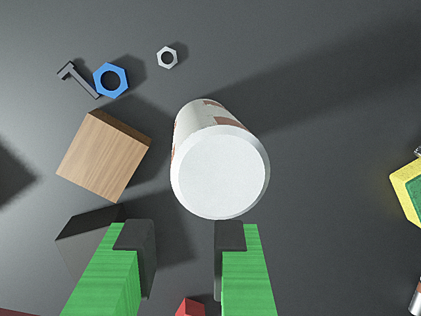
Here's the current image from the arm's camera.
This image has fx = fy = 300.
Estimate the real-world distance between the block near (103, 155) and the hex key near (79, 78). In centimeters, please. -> ~6.8 cm
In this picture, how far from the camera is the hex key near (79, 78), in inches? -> Approximately 10.0 in.
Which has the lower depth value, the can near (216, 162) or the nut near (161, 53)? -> The can is closer.
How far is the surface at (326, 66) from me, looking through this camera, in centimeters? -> Maybe 27.7 cm.
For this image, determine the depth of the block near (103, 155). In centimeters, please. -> I'd estimate 25.2 cm.
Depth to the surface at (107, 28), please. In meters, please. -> It's 0.251 m away.
